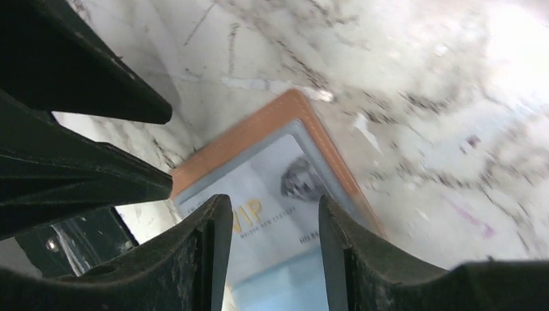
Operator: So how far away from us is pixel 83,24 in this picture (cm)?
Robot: 14.8 centimetres
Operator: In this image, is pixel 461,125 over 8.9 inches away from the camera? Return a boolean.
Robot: false
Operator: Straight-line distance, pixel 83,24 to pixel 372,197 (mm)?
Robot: 146 millimetres
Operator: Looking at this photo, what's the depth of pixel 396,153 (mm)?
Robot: 154 millimetres
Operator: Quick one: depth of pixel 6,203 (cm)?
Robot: 12.5 centimetres
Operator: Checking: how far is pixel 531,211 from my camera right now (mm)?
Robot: 135 millimetres
